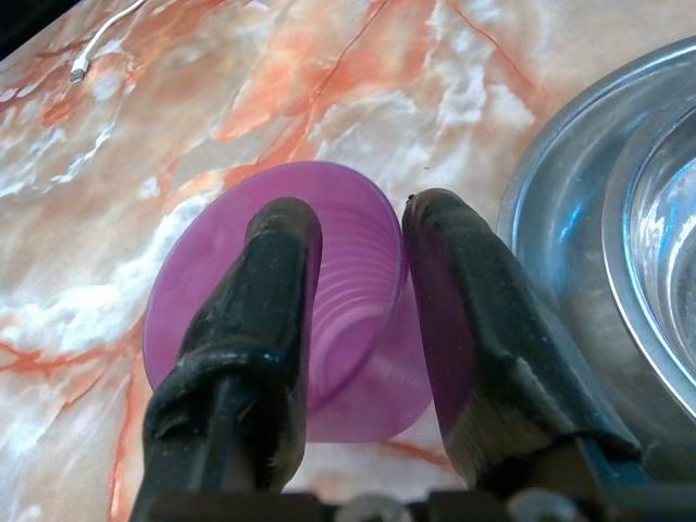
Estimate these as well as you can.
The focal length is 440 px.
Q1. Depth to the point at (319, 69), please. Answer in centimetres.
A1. 31.4

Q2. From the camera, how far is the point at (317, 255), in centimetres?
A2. 8.1

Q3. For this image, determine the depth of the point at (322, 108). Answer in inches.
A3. 11.3

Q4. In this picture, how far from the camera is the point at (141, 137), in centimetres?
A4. 34.5

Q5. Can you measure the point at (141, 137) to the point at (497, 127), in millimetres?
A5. 268

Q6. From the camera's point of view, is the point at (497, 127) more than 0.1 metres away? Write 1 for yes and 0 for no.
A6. 1

